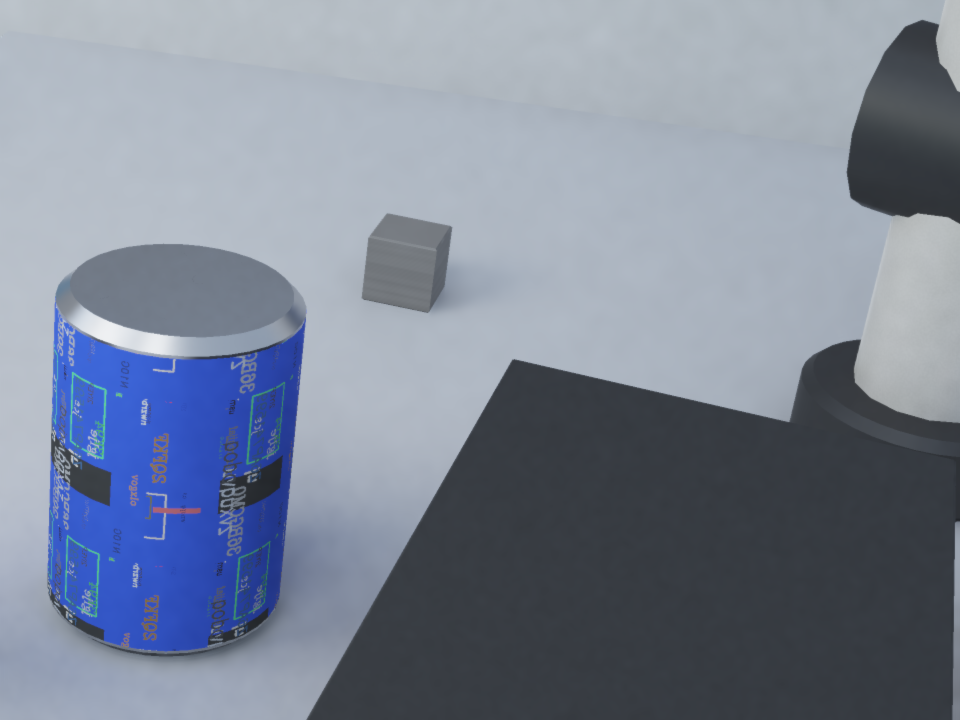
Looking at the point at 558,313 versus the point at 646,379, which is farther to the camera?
the point at 558,313

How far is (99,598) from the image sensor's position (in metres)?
0.535

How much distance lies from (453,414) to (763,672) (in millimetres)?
313

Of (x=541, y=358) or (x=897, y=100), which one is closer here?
(x=897, y=100)

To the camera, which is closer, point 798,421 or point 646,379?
point 798,421

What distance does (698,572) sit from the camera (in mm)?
449

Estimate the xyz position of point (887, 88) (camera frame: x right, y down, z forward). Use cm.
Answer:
(14.9, -9.9, 64.8)

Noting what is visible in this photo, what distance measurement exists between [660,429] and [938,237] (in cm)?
19.5

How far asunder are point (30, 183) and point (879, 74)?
0.430 m

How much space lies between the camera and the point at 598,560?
448 millimetres

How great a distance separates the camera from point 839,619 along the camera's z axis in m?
0.438

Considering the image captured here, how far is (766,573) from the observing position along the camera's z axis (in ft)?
1.487

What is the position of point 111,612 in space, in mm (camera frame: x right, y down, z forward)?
(-111, 76, 535)

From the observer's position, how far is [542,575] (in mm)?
439

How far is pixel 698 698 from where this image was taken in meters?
0.401

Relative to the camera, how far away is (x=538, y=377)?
0.537 m

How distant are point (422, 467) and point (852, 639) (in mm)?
267
